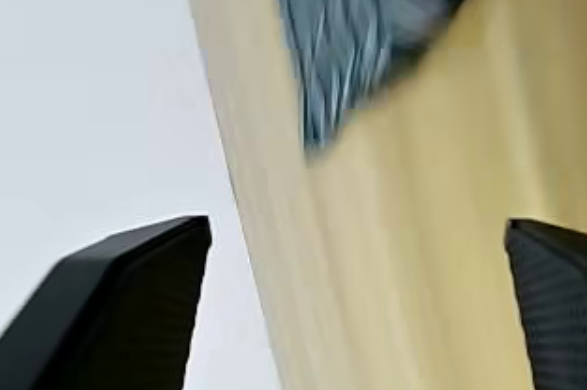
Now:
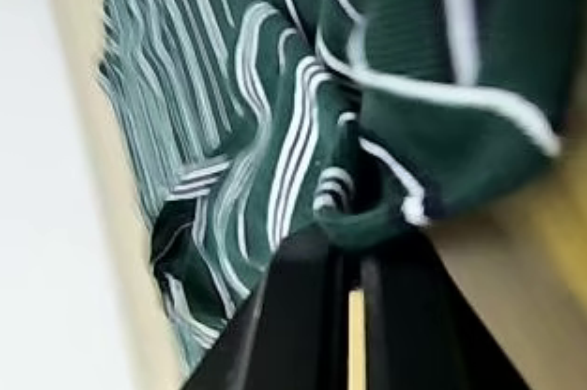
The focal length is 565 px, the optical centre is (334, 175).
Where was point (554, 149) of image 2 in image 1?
moved
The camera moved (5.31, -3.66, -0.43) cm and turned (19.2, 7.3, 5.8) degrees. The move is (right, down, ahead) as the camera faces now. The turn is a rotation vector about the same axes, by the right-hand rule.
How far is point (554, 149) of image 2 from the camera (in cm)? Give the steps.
Match in image 1: it moved, so can't triangulate
Depth by eye ≈ 7.4 cm
